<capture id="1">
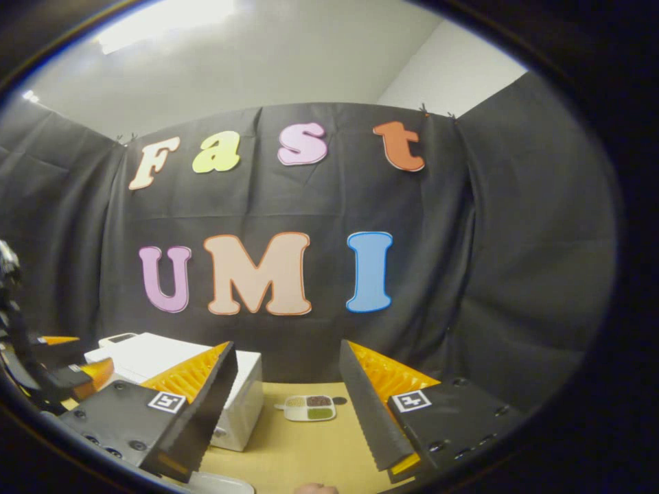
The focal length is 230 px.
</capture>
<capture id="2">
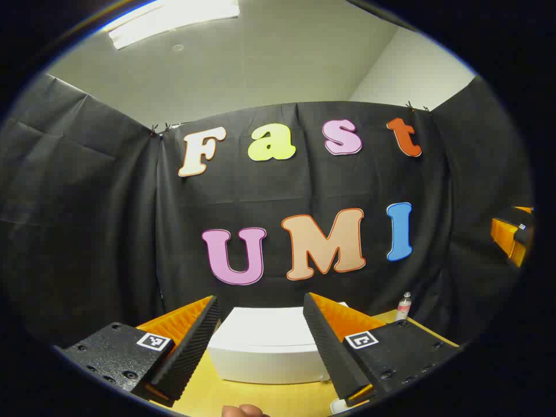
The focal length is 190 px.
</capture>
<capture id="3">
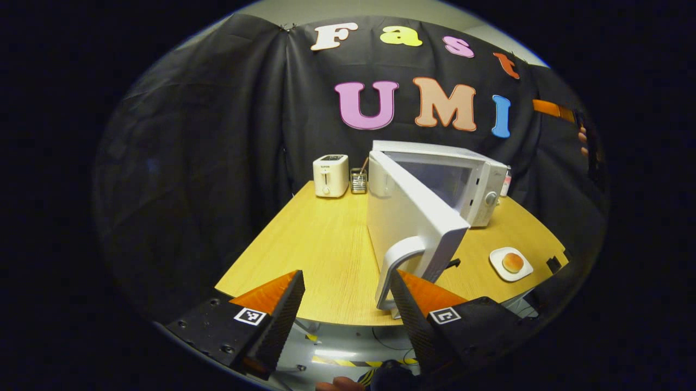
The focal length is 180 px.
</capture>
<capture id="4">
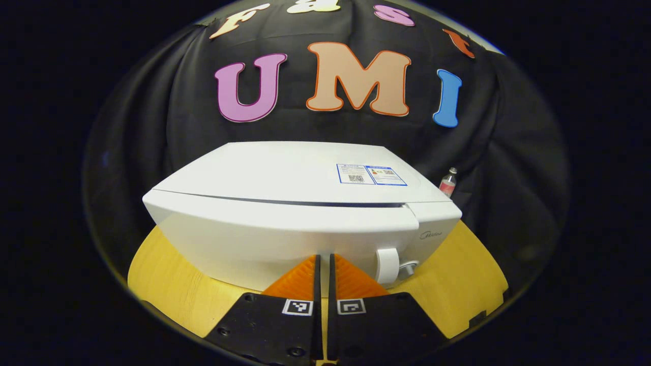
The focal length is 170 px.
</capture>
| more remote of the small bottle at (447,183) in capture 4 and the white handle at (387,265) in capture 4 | the small bottle |
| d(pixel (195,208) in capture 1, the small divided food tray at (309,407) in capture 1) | 0.893m |
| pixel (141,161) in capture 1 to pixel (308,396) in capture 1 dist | 1.415m |
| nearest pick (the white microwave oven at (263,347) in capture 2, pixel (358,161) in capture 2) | the white microwave oven at (263,347) in capture 2 |
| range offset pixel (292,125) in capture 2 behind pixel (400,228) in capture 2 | 0.150m |
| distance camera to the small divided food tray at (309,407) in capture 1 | 0.492m |
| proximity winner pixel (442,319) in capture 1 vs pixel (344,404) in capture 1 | pixel (344,404) in capture 1 |
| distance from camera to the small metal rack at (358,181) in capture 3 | 0.735m |
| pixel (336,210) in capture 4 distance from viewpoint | 0.135m |
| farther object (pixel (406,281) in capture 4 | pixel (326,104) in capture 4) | pixel (326,104) in capture 4 |
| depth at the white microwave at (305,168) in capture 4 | 0.207m |
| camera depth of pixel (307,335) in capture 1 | 0.702m |
